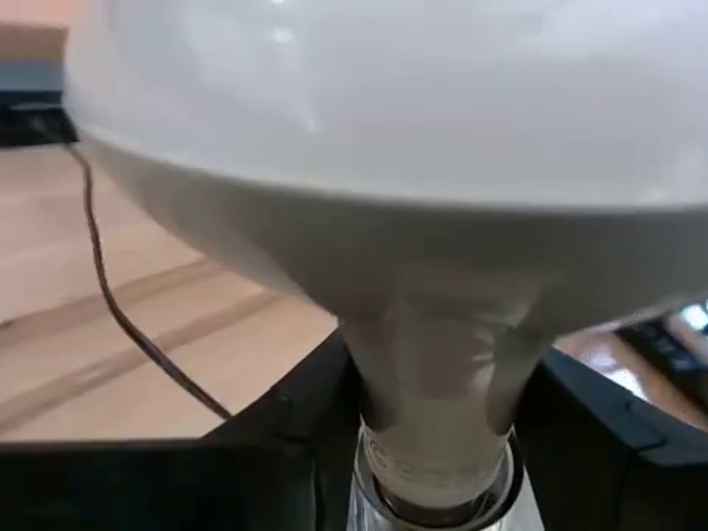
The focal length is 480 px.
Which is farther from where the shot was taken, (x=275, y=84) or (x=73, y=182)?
(x=73, y=182)

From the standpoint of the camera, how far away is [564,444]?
0.230ft

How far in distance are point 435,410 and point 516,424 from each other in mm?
21

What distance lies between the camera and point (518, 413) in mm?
88

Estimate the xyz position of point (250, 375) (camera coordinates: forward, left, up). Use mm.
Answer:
(319, 68, -73)

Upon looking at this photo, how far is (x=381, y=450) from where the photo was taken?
0.092m

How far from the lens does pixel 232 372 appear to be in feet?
1.034

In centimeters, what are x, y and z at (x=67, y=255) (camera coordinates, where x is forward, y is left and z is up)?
(32.3, 18.8, 0.6)

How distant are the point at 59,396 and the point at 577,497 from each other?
27.3cm

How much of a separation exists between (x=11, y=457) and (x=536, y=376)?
0.236 feet

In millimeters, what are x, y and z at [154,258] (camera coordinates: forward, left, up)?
(353, 144, 5)

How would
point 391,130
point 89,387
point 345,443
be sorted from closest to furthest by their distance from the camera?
point 391,130, point 345,443, point 89,387

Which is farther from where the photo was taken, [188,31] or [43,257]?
[43,257]

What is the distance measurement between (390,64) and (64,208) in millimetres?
360

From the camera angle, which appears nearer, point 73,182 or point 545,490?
point 545,490

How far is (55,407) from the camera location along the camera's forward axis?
0.839ft

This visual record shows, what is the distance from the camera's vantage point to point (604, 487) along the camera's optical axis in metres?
0.059

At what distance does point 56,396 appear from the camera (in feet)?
0.853

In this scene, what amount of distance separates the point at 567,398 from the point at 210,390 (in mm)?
266

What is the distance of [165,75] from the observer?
0.067m

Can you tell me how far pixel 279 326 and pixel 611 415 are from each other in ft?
1.019

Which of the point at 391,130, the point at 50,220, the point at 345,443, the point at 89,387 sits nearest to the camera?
the point at 391,130

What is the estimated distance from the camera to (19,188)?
0.346 metres
